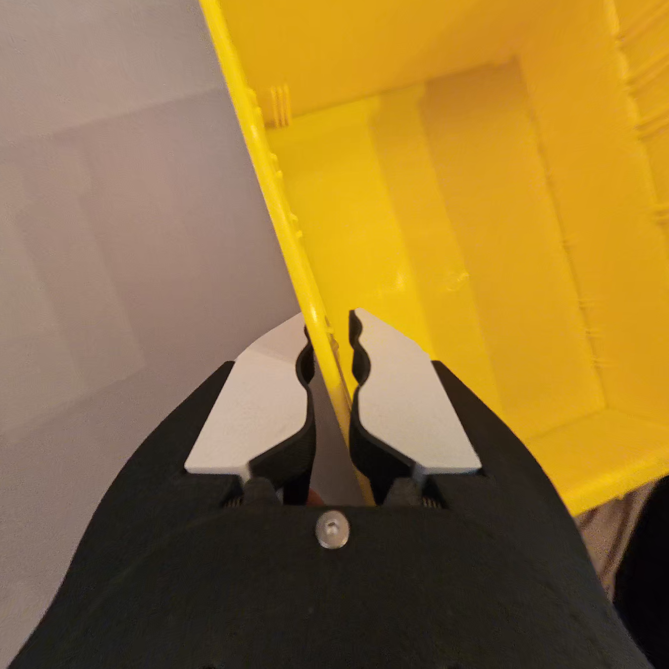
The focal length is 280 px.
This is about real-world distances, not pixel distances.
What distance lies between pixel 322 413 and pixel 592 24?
0.903 feet

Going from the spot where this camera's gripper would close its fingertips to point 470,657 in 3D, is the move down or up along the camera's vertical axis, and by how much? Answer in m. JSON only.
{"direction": "down", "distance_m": 0.052}

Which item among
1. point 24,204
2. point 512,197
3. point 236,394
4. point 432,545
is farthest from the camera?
point 512,197

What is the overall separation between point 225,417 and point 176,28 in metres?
0.23

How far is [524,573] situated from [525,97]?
273mm

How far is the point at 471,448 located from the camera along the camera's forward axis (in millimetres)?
67

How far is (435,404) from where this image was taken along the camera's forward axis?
0.256ft

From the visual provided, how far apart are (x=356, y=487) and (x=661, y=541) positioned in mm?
257

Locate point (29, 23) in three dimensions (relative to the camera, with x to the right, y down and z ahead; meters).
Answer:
(-0.167, -0.170, 0.154)

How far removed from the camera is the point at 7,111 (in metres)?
0.15

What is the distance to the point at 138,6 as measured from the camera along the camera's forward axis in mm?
161

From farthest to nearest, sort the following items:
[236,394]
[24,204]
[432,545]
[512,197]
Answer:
1. [512,197]
2. [24,204]
3. [236,394]
4. [432,545]

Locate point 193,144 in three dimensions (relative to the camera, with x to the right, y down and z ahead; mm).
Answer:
(-86, -115, 170)

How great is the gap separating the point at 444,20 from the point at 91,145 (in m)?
0.21

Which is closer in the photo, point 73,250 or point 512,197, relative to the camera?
point 73,250

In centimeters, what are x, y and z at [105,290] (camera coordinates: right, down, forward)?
(-13.7, -2.6, 16.7)

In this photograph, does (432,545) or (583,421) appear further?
(583,421)

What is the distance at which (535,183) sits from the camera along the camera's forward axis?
0.657 feet

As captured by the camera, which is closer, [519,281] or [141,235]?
[141,235]

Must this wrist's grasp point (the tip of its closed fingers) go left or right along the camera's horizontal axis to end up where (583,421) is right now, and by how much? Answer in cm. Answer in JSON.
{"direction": "right", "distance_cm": 18.7}

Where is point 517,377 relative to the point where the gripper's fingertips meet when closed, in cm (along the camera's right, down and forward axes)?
(13.5, 4.2, 6.5)

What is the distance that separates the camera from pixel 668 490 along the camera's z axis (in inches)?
9.62

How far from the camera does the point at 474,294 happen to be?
0.656ft

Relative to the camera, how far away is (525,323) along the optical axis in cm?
20.6

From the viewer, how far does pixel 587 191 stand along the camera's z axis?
0.603 feet

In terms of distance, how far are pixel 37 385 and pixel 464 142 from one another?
0.31m

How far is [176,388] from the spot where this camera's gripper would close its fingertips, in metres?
0.11
